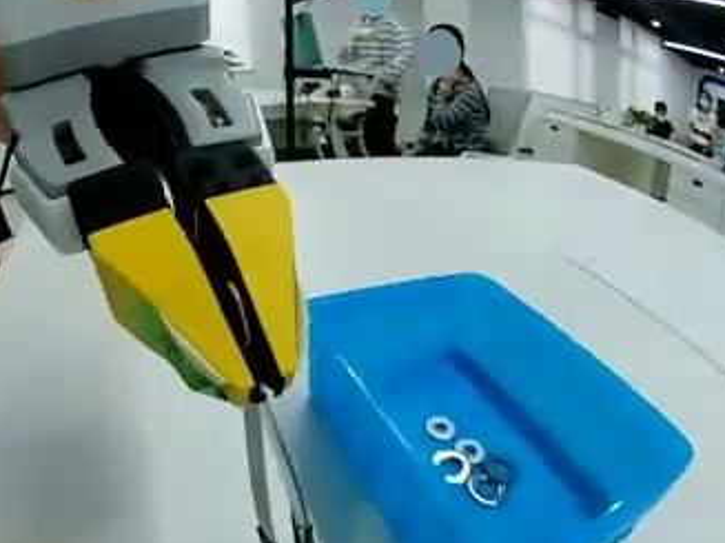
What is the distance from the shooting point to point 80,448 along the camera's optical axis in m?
0.18

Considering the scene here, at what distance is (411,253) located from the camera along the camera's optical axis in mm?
440

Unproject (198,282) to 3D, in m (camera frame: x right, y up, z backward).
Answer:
(-0.033, -0.002, -0.092)

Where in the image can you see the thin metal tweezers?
(280, 486)

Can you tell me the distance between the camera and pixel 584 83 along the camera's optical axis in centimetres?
495.0

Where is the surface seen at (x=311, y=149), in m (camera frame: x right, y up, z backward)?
(-0.241, 0.636, -2.381)

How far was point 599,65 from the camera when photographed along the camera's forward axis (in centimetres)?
495.8

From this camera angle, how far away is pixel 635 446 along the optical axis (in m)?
0.18

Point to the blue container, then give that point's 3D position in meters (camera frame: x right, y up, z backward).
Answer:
(599, 426), at (0.118, -0.067, -0.197)

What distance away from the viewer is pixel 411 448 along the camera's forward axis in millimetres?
153

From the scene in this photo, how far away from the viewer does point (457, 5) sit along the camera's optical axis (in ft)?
12.21

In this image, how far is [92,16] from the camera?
4.62 inches

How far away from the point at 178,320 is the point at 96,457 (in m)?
0.15

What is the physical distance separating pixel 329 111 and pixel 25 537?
7.464ft

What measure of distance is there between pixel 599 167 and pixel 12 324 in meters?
3.49

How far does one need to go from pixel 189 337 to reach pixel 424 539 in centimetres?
11.5

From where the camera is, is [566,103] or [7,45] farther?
[566,103]

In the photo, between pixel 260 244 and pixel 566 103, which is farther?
pixel 566 103

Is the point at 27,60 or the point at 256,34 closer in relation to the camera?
the point at 27,60
